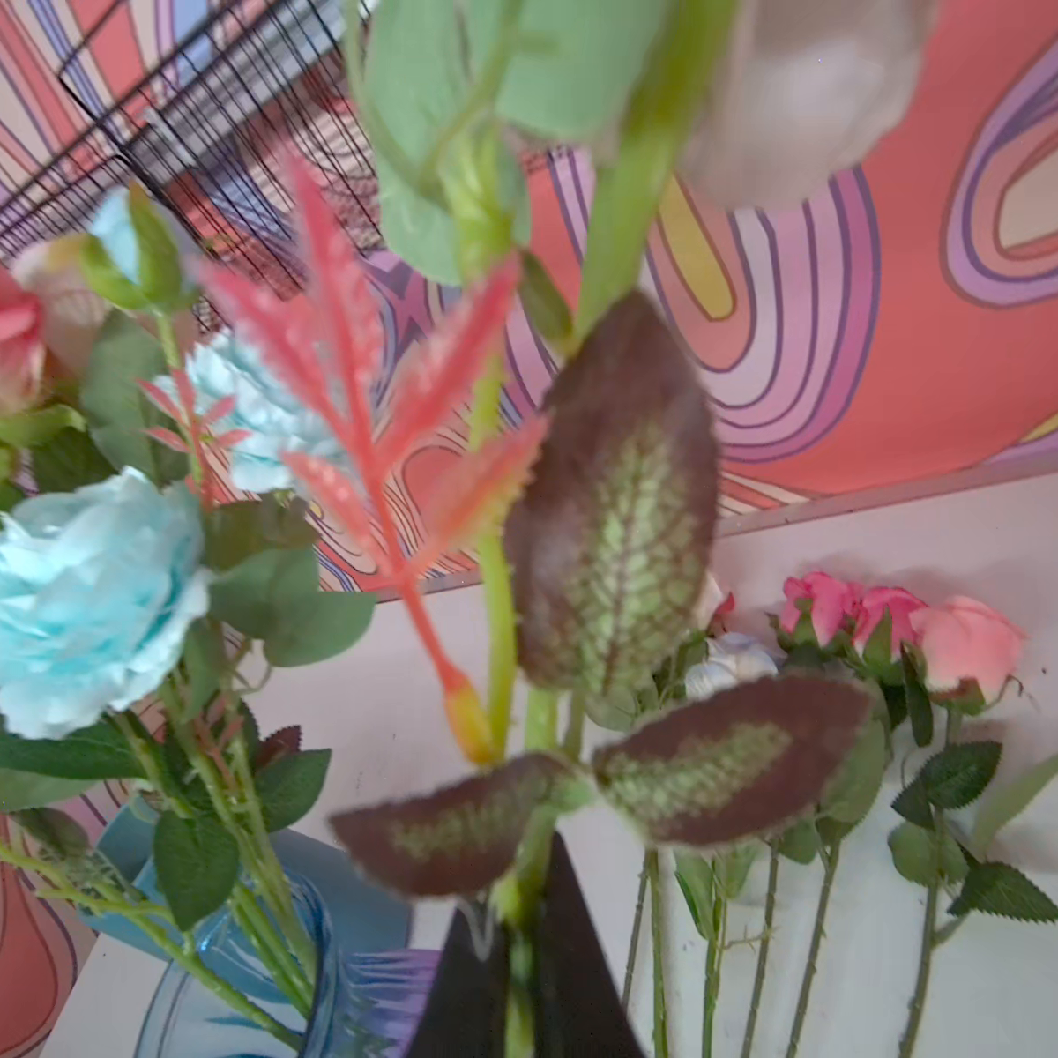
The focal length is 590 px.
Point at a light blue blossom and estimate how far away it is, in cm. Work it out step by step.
Location: (83, 589)
Endpoints: (52, 493), (119, 710)
Apparent size = √((119 - 52)² + (710 - 493)²) = 227 px
True size ≈ 6.4 cm
Distance from the camera = focal length · true size / apparent size = 590 · 6.4 / 227 = 16.6 cm
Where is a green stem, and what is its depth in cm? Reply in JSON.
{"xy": [765, 931], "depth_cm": 34.5}
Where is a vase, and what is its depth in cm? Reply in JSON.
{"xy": [371, 986], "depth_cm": 26.8}
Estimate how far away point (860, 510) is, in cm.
49.7
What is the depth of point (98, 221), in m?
0.160
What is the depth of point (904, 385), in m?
0.446
